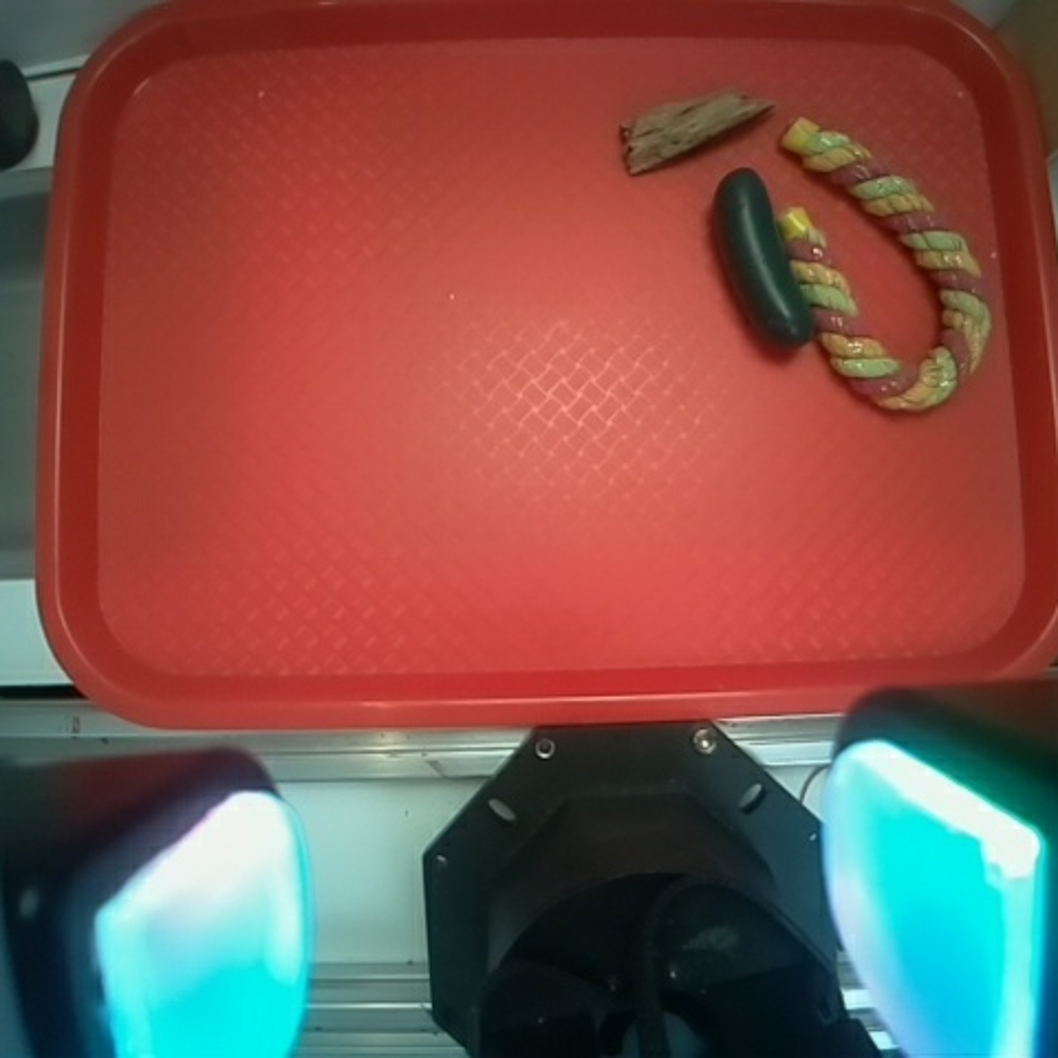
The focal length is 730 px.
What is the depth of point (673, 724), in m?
0.272
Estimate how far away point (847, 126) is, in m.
0.303
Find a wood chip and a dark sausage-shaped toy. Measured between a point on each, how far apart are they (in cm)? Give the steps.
Wood chip: pixel (693, 131), depth ≈ 28.8 cm
Dark sausage-shaped toy: pixel (754, 254), depth ≈ 27.8 cm
Difference across the image ≈ 5.9 cm
Depth difference = 28.8 - 27.8 = 1.0 cm
Straight-line distance = sqrt(difference across the image^2 + depth difference^2) = sqrt(5.9^2 + 1.0^2) = 6.0 cm
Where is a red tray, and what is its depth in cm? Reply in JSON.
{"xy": [457, 441], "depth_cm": 29.0}
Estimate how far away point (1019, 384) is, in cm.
29.6
